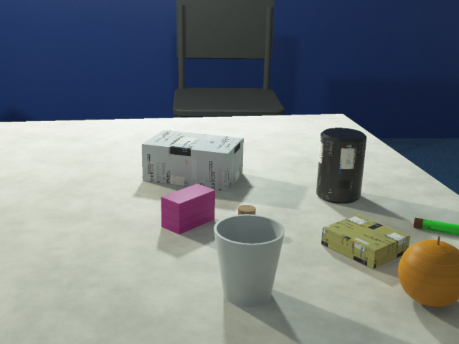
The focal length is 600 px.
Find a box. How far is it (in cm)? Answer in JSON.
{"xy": [365, 241], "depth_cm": 78.5}
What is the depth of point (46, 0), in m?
3.25
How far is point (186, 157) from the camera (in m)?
1.01
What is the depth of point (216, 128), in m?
1.39
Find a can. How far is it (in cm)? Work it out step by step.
Pixel: (341, 165)
Endpoints: (338, 203), (344, 127)
Apparent size = √((344 - 338)² + (203 - 127)²) = 76 px
Physical size ≈ 12.5 cm
Distance = focal length · physical size / apparent size = 600 · 12.5 / 76 = 98.7 cm
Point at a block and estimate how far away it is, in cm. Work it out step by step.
Pixel: (188, 208)
Endpoints: (161, 218), (215, 199)
Apparent size = √((215 - 161)² + (218 - 199)²) = 57 px
Physical size ≈ 8.5 cm
Distance = focal length · physical size / apparent size = 600 · 8.5 / 57 = 89.5 cm
